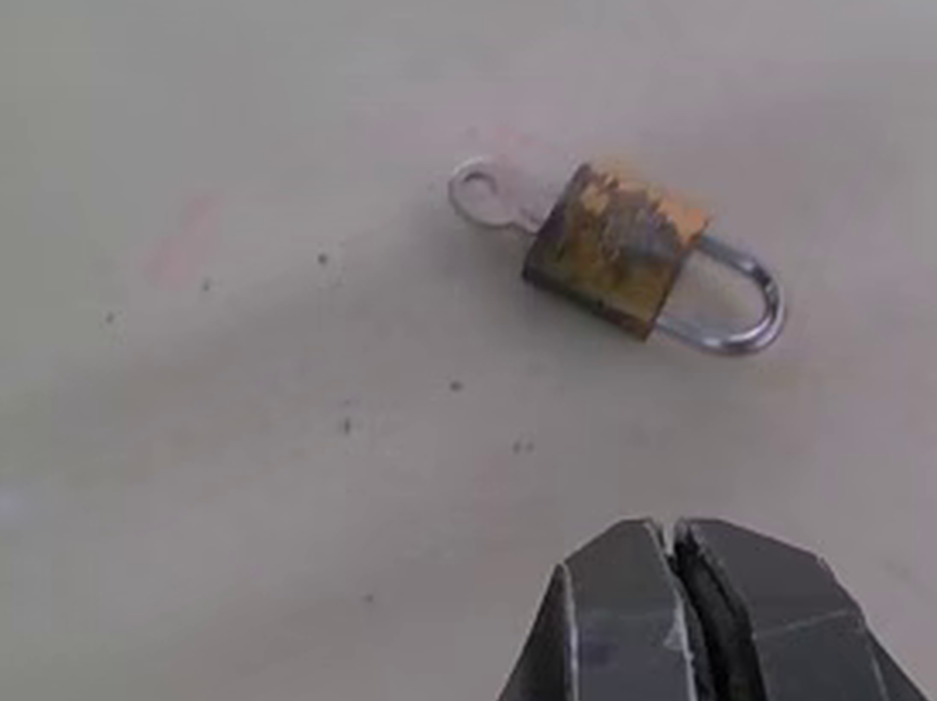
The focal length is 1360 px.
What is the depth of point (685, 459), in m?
0.213
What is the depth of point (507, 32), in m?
0.237
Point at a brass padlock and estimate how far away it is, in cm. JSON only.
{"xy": [613, 244], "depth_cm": 21.9}
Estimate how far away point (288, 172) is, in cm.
22.0
